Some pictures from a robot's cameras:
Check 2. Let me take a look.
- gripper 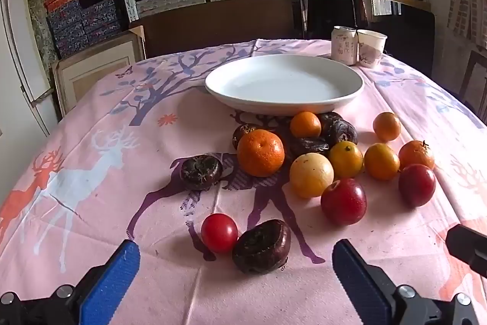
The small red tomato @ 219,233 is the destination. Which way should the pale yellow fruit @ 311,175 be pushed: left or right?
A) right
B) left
B) left
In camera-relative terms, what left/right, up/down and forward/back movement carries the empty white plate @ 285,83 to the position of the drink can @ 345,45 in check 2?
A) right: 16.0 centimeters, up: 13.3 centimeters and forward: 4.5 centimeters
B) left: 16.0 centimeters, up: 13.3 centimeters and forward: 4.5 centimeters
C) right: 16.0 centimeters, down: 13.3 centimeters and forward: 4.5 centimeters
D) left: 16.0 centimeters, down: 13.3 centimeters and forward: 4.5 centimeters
A) right: 16.0 centimeters, up: 13.3 centimeters and forward: 4.5 centimeters
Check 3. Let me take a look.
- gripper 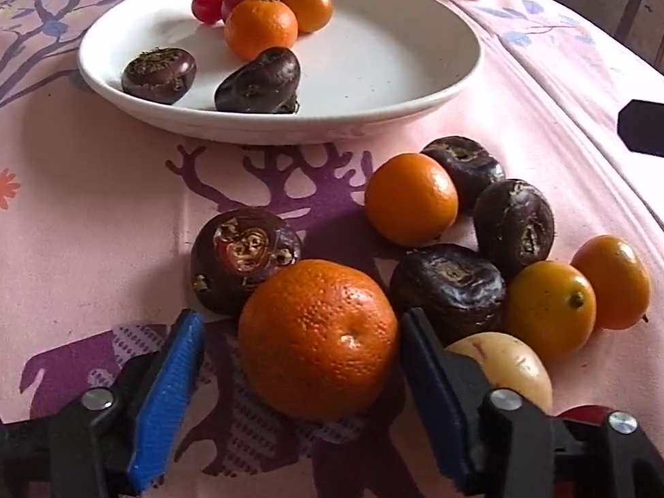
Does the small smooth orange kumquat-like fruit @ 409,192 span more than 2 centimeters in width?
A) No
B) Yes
B) Yes
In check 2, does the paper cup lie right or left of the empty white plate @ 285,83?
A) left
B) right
B) right
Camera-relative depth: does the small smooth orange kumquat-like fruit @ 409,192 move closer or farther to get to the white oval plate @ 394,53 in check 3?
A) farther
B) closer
A) farther
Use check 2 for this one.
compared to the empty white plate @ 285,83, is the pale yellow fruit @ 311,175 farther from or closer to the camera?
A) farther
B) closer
B) closer
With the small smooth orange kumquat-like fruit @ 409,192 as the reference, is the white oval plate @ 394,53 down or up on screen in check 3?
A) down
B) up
B) up
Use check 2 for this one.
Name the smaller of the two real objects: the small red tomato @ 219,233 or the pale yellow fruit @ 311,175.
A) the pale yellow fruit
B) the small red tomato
B) the small red tomato
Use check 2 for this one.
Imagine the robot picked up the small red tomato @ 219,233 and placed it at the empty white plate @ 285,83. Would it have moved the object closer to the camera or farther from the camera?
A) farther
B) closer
A) farther
